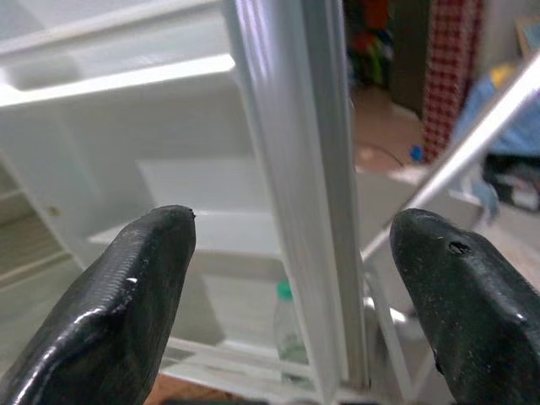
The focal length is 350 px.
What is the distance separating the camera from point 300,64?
12.38 inches

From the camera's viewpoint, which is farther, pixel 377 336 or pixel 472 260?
pixel 377 336

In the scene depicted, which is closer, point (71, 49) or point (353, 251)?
point (71, 49)

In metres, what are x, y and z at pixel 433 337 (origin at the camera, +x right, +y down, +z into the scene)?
(0.037, 0.031, 0.079)

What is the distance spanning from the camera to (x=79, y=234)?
1.670 feet

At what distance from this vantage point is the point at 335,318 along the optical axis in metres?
0.516

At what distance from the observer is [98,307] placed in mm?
57

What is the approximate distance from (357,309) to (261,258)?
199mm

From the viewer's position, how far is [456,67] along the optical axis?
1.228 m

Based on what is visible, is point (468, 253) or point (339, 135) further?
point (339, 135)

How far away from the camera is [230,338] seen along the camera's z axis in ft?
2.168

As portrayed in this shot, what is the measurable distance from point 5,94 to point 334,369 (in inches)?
23.33

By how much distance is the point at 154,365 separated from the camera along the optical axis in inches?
2.88

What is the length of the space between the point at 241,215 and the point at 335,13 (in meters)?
0.257

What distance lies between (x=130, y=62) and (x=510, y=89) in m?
0.400

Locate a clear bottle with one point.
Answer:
(288, 333)

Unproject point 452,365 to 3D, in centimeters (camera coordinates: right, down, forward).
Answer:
(3.8, 3.4, 7.2)

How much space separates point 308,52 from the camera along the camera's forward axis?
0.310 meters
